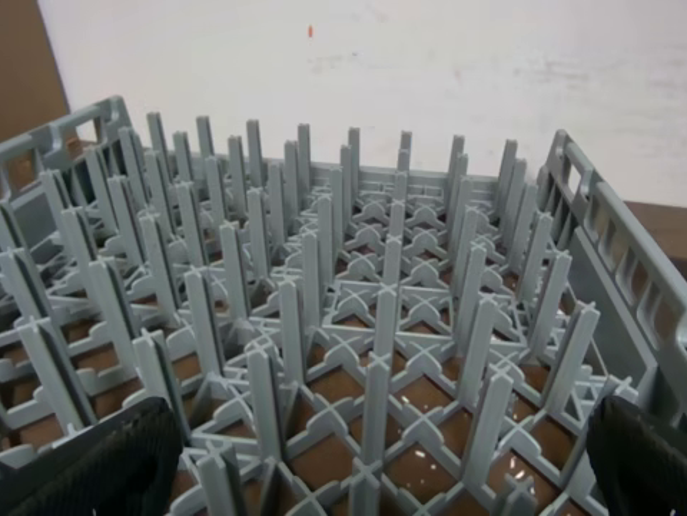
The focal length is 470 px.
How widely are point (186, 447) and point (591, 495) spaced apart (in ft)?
0.708

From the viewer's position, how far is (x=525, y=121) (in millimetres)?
535

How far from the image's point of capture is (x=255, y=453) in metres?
0.251

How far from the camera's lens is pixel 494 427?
20.7 cm

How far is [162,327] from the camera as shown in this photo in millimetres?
345

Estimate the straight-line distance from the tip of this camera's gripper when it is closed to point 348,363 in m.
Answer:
0.212

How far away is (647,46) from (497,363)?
404mm

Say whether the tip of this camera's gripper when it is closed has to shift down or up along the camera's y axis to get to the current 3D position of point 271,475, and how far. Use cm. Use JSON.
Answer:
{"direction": "down", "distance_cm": 7.5}

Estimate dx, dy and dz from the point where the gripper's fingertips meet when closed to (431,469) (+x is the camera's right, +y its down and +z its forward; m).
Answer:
(0.042, 0.081, 0.154)

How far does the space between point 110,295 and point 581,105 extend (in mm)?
511

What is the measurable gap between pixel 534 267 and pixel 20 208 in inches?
16.36

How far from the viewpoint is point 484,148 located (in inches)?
22.16

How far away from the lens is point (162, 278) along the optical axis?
1.092 feet

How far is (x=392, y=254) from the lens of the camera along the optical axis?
0.338 meters

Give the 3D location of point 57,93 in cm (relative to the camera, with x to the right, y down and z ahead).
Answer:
(-37.8, -21.8, 64.5)

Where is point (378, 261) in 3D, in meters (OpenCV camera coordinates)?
(0.031, 0.003, 0.402)

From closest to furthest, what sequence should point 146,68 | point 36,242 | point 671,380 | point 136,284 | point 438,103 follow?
point 671,380, point 136,284, point 36,242, point 438,103, point 146,68

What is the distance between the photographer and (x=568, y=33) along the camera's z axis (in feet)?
1.579

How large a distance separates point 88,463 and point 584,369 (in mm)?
304

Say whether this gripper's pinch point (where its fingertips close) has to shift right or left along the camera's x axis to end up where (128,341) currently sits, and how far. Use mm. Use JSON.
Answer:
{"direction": "left", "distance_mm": 135}

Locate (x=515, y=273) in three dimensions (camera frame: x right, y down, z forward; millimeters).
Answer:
(153, 13, 400)

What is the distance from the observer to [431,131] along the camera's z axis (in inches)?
22.35

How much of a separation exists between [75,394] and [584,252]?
35.3 centimetres

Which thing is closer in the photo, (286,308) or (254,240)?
(286,308)

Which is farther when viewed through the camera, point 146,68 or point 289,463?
point 146,68

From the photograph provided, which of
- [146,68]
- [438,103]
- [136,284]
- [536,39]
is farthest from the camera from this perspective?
[146,68]

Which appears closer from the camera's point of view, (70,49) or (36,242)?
(36,242)
